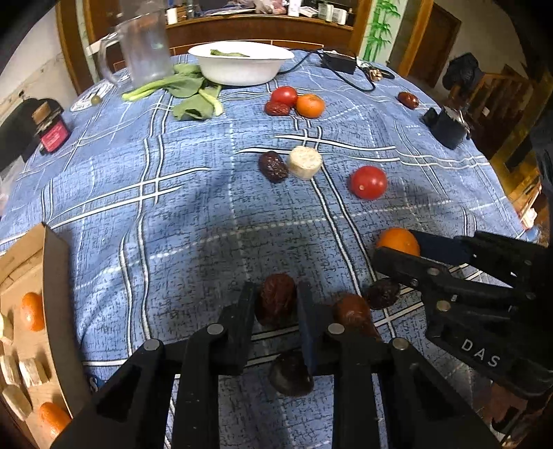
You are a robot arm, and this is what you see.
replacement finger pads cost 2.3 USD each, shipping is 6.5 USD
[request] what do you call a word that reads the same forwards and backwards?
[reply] It's called a palindrome, like "level".
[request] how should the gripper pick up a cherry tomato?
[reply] Close slowly around its middle with light force so the skin doesn't split.
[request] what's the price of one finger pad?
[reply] 2.3 USD
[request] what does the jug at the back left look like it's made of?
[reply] It looks like clear glass or clear plastic.
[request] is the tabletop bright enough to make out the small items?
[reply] Yes, the table is evenly lit and the small items on it are easy to make out.
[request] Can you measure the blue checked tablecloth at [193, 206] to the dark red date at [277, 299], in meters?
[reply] roughly 0.087 m
